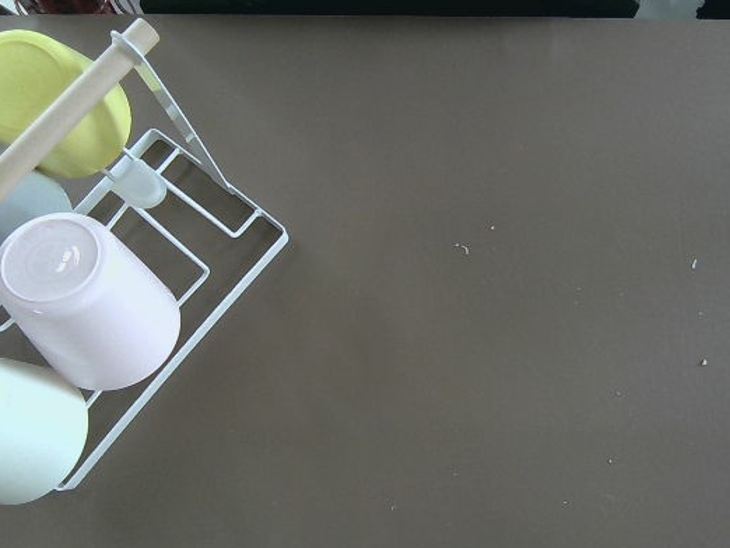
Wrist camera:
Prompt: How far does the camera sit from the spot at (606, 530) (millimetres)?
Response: About 411 millimetres

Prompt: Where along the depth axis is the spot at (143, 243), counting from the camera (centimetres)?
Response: About 47.6 centimetres

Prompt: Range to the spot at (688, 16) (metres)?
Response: About 0.623 metres

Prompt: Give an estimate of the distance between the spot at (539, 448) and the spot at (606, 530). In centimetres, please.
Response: About 6.7 centimetres

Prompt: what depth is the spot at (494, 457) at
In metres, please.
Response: About 0.427 metres

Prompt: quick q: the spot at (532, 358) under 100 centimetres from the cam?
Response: Yes

